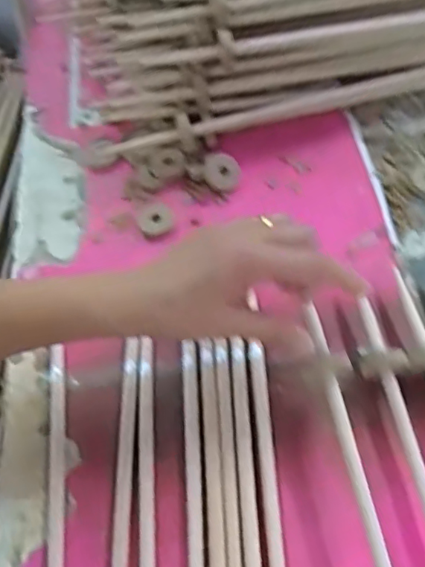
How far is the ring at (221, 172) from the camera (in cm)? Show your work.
Edge pixels: (221, 152), (221, 193)
Actual size ≈ 4.0 cm
Size in pixels = 193 − 152 = 41 px
Focal length ≈ 550 px
Distance = focal length × actual size ÷ size in pixels = 550 × 4.0 ÷ 41 = 53.7 cm
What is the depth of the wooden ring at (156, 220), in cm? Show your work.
Edge pixels: (135, 220), (174, 220)
Actual size ≈ 3.7 cm
Size in pixels = 174 − 135 = 39 px
Distance = focal length × actual size ÷ size in pixels = 550 × 3.7 ÷ 39 = 52.2 cm
